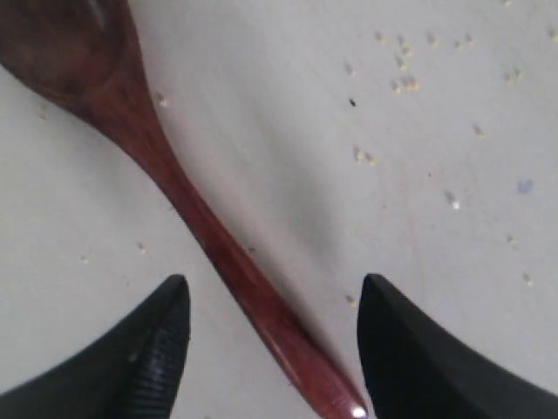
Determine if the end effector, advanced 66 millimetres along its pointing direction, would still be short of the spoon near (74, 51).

no

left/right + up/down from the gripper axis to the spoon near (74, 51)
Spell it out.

left fifty-seven millimetres; up sixty-six millimetres

